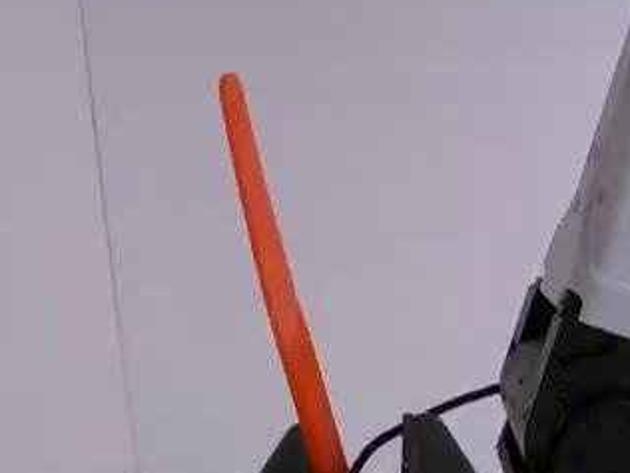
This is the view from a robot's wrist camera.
What's the distance to the spot at pixel (230,434) from the camera position?
(A) 89.8 cm
(B) 172.5 cm
-> A
how far away is the spot at pixel (192,18) from the camera in this shot
(A) 78.6 cm
(B) 142.5 cm
-> A
which one is more distant the spot at pixel (310,448) or the spot at pixel (32,330)
(A) the spot at pixel (32,330)
(B) the spot at pixel (310,448)
-> A
In the actual world, the spot at pixel (545,110) is how far from the spot at pixel (533,128)?
(A) 2.2 cm
(B) 3.9 cm
(C) 12.3 cm
(D) 6.9 cm
-> A
How far off is the spot at pixel (6,374) from whoever took this picture?
(A) 62.9 cm
(B) 23.9 cm
(C) 102.0 cm
(D) 38.8 cm
-> A
I want to know how far the spot at pixel (533,128) is from the camera.
(A) 49.3 cm
(B) 78.0 cm
-> B
